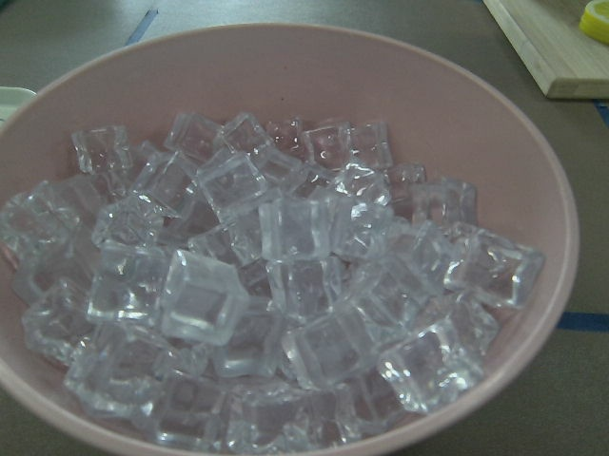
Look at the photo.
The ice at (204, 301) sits 13.6 cm from the camera.
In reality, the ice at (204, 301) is 2.5 cm wide.
